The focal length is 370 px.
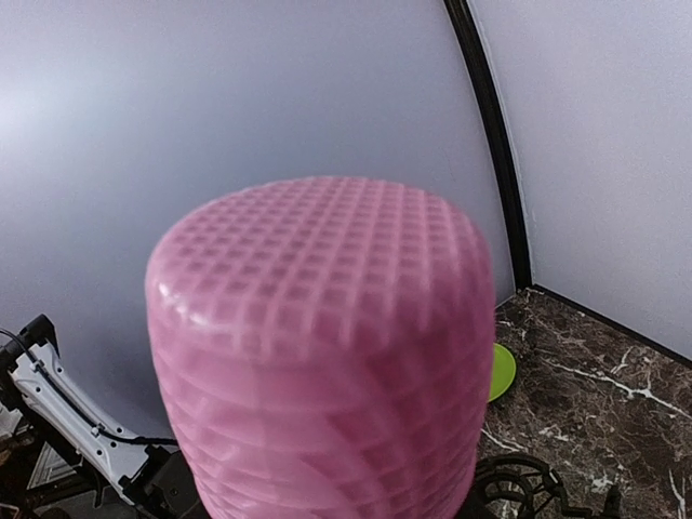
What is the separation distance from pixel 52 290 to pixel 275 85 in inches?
18.85

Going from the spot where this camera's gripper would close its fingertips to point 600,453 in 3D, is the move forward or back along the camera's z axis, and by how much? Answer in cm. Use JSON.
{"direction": "forward", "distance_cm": 24.9}

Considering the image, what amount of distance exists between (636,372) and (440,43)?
2.084 ft

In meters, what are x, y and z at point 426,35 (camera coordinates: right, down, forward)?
(0.159, -0.395, 0.556)

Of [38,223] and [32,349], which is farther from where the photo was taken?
[38,223]

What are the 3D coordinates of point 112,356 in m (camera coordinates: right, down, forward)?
(-0.377, 0.162, 0.535)

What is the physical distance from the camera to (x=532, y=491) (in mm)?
64

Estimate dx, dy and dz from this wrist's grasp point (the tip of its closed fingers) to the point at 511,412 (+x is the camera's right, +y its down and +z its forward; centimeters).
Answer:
(25.6, 17.0, 37.5)

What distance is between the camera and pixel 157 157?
1.586 feet

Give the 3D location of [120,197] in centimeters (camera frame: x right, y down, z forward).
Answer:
(-31.8, -9.3, 48.0)

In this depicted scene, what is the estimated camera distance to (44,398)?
28.6 centimetres

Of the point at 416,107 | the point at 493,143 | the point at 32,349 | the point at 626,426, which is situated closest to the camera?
the point at 32,349

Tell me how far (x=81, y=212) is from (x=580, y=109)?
0.765 metres

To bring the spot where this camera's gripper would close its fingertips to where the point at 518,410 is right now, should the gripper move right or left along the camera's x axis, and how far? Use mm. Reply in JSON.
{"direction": "right", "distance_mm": 266}

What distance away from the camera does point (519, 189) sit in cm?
66.6

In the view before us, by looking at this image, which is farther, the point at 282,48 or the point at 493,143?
the point at 493,143

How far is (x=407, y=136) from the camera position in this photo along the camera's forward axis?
1.962 ft

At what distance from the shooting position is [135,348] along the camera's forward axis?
546 mm

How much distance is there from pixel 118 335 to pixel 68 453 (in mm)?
294

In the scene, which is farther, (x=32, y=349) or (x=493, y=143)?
(x=493, y=143)

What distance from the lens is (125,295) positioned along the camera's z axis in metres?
0.520

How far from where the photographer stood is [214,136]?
503 millimetres

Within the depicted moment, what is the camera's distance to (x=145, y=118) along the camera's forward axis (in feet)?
1.513

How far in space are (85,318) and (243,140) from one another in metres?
0.384

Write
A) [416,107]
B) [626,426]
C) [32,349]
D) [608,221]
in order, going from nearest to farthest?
[32,349]
[626,426]
[608,221]
[416,107]

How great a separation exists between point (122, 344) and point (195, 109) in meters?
0.392

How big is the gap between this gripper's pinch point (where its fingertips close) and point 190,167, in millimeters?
499
